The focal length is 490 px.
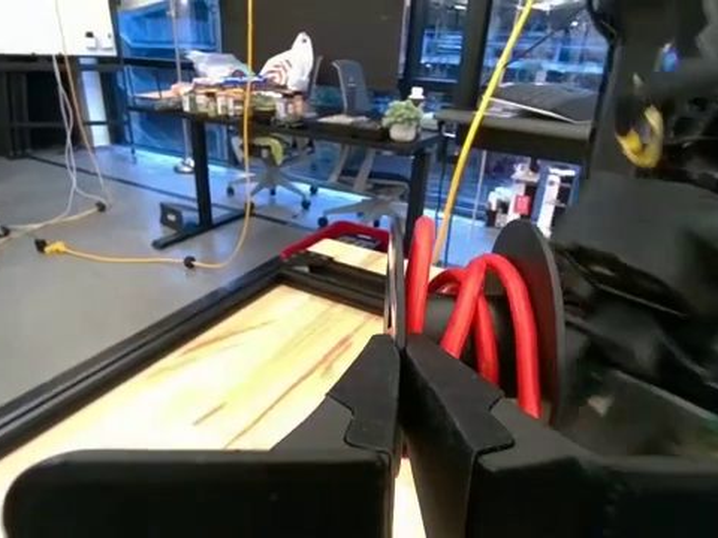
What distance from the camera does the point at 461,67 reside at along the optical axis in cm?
97.7

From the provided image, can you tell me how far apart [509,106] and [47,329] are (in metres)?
2.020

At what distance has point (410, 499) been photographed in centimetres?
37.2

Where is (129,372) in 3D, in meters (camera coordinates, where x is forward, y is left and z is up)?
(0.482, 0.234, -0.106)

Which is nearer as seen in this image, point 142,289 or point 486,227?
point 142,289

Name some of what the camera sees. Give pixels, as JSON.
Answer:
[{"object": "red cord", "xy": [459, 305]}]

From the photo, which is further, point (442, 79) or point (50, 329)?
point (442, 79)

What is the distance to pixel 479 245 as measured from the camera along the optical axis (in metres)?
3.189

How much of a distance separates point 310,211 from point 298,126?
54.81 inches

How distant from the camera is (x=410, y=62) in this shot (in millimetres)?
3316

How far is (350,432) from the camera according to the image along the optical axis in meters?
0.062

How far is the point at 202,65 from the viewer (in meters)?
2.511

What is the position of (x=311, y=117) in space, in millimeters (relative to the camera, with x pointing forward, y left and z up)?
(2180, 214, 683)

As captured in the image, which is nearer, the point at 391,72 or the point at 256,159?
the point at 391,72

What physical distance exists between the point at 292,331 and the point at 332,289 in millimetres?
99

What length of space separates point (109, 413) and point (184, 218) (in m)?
2.896

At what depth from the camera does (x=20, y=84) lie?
4.210 metres

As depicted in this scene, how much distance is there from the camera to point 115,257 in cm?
269.2
